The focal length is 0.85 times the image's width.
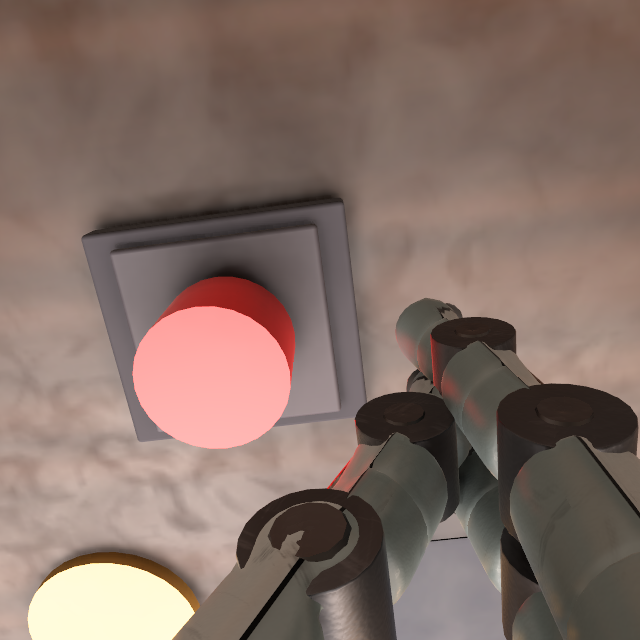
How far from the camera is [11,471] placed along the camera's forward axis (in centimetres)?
28.0

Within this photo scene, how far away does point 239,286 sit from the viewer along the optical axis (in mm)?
211

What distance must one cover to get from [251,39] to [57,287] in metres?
0.136

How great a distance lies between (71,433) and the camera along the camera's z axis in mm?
273

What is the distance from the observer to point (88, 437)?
0.273 m

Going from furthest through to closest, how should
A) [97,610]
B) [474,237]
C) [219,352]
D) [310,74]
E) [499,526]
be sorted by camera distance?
[97,610] → [474,237] → [310,74] → [219,352] → [499,526]

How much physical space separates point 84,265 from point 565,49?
219 millimetres

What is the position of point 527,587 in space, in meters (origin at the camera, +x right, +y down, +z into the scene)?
(0.030, 0.038, 0.078)

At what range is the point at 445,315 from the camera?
12.2 cm

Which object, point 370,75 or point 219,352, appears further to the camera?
point 370,75

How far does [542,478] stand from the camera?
0.213 feet

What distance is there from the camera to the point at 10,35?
212mm

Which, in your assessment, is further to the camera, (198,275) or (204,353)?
(198,275)

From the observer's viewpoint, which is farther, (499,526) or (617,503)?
(499,526)

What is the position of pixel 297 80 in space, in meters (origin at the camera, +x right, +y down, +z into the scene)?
(-0.009, -0.095, 0.218)

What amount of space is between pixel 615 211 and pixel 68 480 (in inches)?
11.48

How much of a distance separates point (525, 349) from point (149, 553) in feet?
0.738

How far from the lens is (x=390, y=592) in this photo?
0.246ft

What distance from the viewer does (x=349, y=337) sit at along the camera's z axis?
9.45 inches

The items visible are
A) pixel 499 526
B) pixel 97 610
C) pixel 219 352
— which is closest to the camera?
pixel 499 526

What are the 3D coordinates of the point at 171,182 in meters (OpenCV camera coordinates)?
(-0.063, -0.058, 0.231)

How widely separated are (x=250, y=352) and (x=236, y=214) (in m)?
0.065
